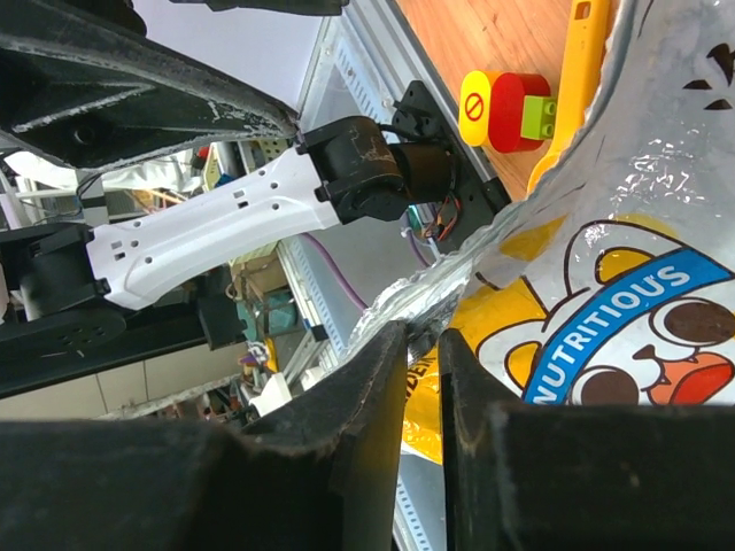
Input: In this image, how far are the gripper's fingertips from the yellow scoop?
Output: 283 mm
